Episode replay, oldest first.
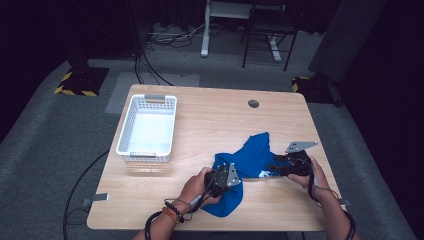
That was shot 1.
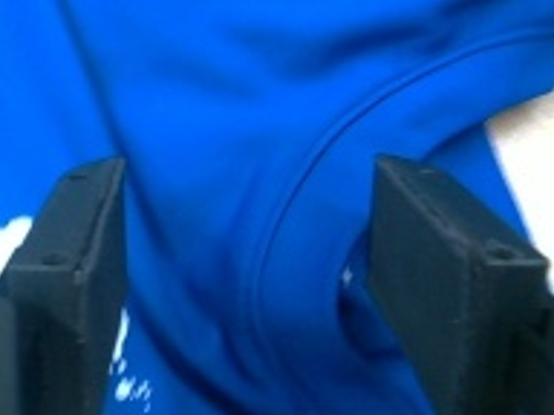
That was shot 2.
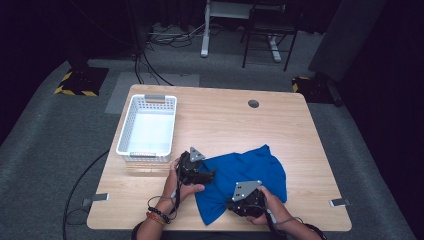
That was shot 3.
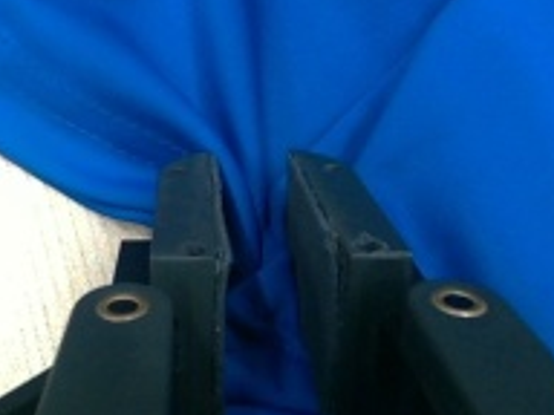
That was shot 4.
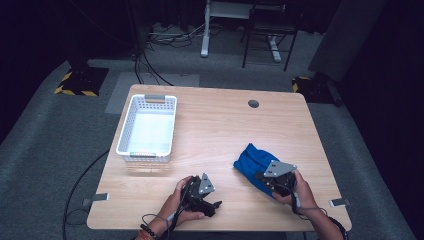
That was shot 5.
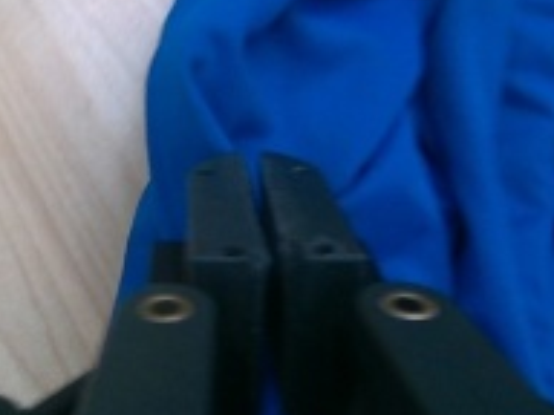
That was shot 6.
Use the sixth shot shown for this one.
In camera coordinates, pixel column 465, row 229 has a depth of 134 millimetres.
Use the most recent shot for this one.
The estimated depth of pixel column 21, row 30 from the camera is 149 millimetres.
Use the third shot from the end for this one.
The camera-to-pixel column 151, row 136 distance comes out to 103 millimetres.
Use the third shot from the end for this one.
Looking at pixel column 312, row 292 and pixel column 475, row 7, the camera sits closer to pixel column 312, row 292.
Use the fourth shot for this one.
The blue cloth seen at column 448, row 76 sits 118 millimetres from the camera.
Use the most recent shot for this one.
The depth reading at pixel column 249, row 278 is 75 millimetres.
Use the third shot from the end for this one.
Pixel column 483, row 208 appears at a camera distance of 109 millimetres.
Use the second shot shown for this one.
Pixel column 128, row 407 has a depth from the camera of 99 millimetres.
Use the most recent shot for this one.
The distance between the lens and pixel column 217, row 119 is 117 millimetres.
